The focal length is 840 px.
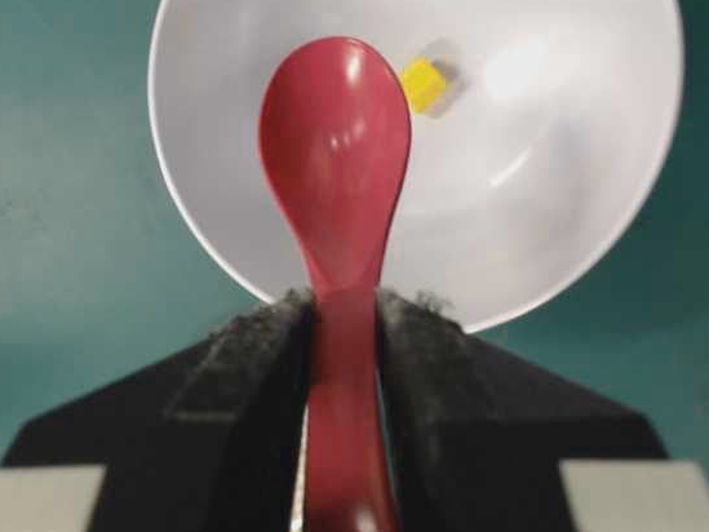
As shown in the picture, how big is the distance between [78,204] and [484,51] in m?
0.167

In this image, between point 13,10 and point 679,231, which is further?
point 13,10

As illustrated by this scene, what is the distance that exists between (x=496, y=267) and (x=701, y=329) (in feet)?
0.282

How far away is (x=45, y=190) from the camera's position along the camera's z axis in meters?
0.332

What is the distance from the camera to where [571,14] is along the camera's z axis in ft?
0.861

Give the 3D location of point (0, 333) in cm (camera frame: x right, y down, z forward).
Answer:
(-14.5, 2.8, 34.4)

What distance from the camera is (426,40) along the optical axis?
0.909 ft

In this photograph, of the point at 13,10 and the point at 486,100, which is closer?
the point at 486,100

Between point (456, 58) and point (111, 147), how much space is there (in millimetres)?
137

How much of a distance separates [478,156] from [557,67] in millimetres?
37

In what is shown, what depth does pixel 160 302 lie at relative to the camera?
324 millimetres

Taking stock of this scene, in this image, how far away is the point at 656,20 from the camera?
8.97 inches

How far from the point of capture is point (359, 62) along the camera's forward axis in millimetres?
168

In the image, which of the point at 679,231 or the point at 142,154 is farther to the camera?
the point at 142,154

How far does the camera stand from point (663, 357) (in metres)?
0.278

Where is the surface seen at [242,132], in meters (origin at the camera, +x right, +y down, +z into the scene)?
(-0.034, -0.041, 0.257)

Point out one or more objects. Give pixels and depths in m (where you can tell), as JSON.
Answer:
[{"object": "bowl", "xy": [571, 209], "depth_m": 0.232}, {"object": "yellow block", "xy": [424, 84], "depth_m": 0.263}, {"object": "spoon", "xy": [339, 145]}]

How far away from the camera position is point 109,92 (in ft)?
1.056
